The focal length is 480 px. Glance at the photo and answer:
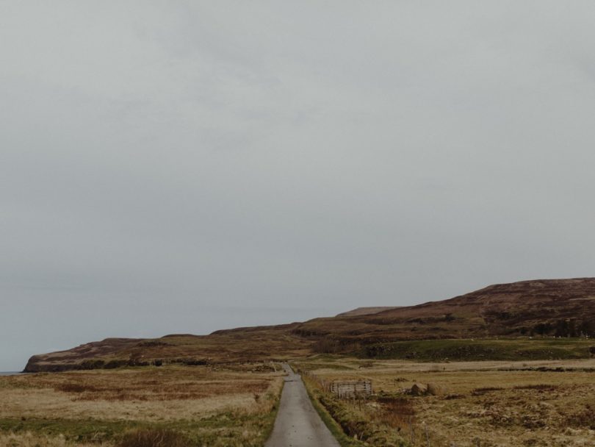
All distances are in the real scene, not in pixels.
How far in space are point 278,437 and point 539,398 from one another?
989 inches

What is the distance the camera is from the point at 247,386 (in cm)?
6175

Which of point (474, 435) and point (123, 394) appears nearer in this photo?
point (474, 435)

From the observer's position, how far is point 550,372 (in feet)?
240

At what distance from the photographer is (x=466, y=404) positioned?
39.5 m

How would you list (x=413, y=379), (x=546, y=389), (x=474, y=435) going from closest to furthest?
(x=474, y=435) < (x=546, y=389) < (x=413, y=379)

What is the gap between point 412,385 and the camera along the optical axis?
55562 mm

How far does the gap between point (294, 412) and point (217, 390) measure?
80.1 feet

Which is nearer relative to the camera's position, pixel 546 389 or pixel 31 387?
pixel 546 389

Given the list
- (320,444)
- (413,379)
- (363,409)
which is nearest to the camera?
(320,444)

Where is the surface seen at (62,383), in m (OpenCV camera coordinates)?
(-33.20, 22.53, 68.38)

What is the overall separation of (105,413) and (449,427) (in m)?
24.6

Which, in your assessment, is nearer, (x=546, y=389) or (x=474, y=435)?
(x=474, y=435)

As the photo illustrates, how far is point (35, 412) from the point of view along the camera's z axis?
37.6 m

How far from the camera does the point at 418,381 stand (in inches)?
2616

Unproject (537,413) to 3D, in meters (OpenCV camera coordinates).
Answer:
(16.11, 12.75, 32.56)

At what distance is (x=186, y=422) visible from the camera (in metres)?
31.7

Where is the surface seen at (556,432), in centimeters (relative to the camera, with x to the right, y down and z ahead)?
(1431, 1155, 2680)

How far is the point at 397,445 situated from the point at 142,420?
62.7 feet

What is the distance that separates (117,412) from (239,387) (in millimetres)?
25565

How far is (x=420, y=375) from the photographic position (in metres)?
79.1

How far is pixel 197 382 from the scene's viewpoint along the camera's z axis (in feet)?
239

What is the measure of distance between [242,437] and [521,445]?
45.9 ft
